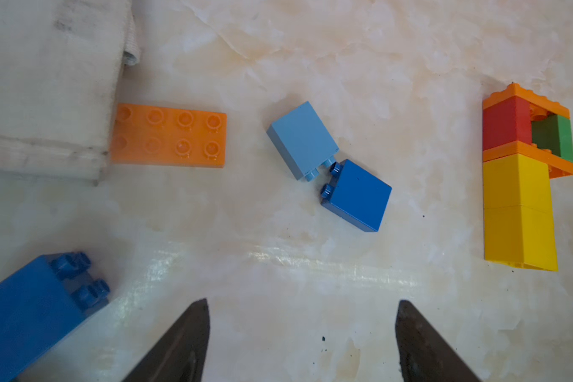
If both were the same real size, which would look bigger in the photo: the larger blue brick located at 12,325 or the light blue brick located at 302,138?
The larger blue brick.

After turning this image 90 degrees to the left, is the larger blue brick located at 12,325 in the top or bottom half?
Bottom.

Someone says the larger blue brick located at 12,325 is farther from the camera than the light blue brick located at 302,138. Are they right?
No.

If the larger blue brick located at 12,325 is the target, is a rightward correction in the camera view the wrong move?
Yes.

